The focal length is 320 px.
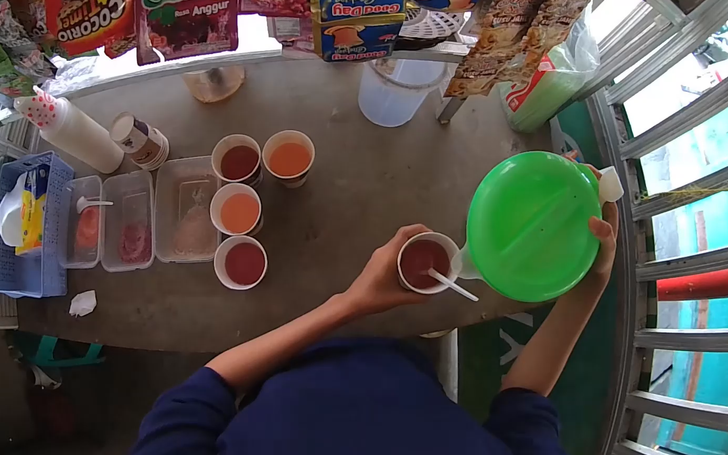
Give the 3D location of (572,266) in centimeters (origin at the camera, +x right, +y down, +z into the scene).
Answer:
(21.9, 4.3, 28.5)

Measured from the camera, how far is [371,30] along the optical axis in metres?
0.270

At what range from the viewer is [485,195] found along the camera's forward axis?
313mm

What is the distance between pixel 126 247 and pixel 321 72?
19.59 inches

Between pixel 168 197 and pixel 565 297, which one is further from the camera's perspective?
pixel 168 197

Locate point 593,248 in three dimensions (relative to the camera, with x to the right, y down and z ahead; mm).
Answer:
(245, 26, 280)

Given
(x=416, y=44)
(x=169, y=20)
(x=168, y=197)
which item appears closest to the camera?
(x=169, y=20)

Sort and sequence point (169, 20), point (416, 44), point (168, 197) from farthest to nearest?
point (168, 197)
point (416, 44)
point (169, 20)

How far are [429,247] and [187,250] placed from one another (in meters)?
0.385

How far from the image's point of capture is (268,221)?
20.35 inches

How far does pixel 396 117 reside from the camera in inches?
21.06

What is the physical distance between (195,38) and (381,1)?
6.13 inches

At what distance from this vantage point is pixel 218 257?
0.413m

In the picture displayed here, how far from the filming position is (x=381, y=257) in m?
0.381

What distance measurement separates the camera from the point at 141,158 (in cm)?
45.4

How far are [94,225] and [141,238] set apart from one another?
4.77 inches

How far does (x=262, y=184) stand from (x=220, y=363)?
0.306 metres

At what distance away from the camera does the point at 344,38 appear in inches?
10.91

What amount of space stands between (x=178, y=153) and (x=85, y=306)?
34.7 cm

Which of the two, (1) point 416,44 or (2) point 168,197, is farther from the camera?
(2) point 168,197

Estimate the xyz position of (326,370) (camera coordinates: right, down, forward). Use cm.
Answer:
(-4.1, 16.4, 34.3)

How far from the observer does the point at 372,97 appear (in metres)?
0.494
